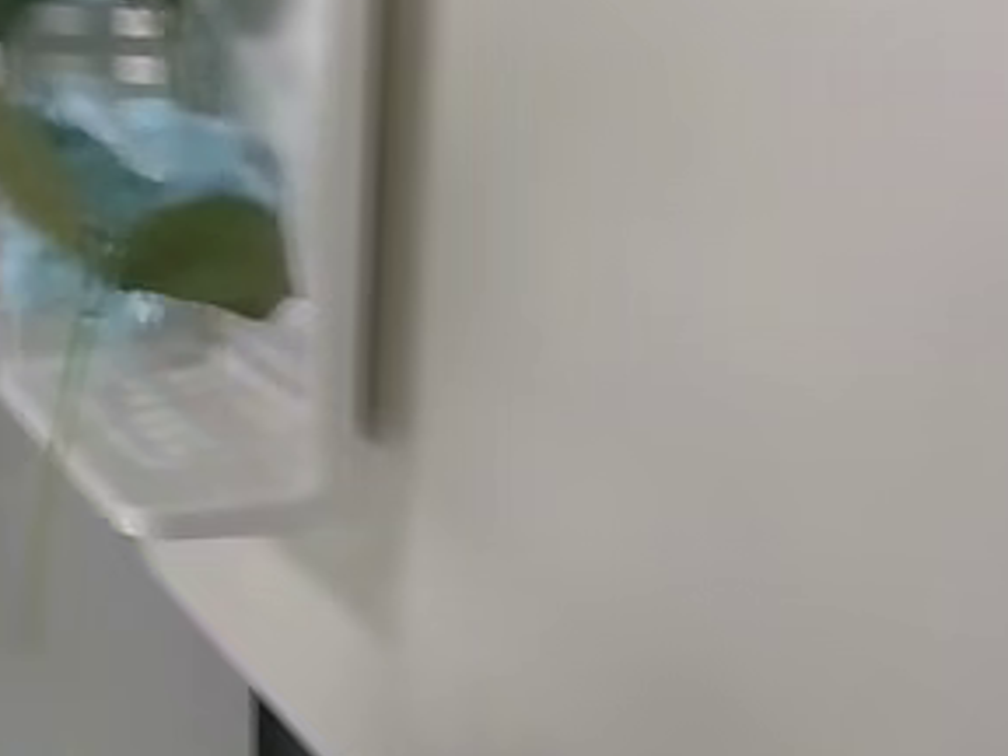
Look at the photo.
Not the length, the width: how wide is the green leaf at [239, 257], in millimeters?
55 millimeters
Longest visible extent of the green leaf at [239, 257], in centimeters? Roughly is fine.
8 centimeters
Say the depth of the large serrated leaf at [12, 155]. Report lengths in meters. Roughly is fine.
0.67 meters
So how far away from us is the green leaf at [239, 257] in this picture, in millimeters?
691 millimeters
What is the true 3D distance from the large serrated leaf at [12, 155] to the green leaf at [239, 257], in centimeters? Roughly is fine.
12 centimeters
